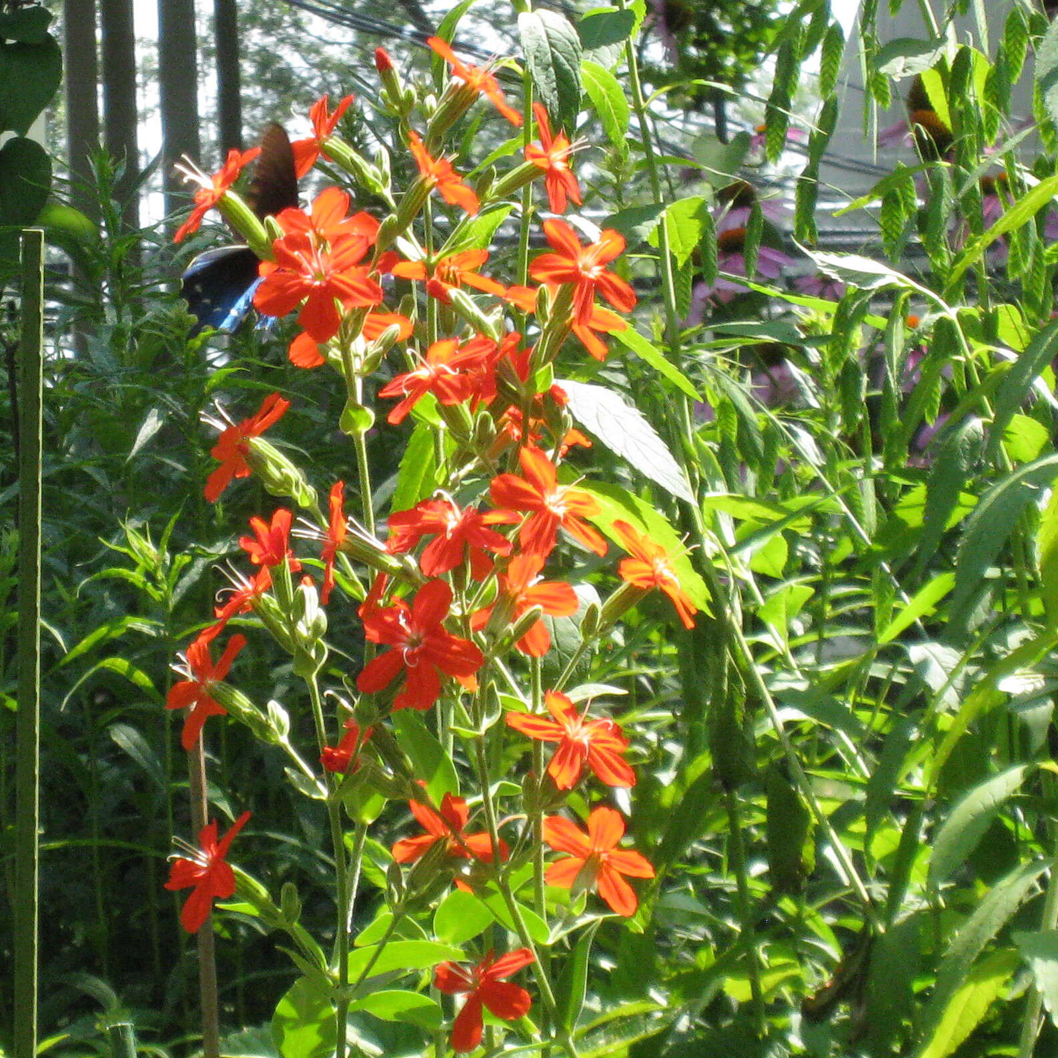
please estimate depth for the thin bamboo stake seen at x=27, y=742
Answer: I'd estimate 75.5 centimetres.
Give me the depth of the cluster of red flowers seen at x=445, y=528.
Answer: Roughly 83.2 centimetres.
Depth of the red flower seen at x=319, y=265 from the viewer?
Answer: Roughly 85.3 centimetres from the viewpoint.
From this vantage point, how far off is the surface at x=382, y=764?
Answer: Close to 85.9 centimetres.
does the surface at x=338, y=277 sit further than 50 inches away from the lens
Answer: no
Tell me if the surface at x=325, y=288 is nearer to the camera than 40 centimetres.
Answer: no
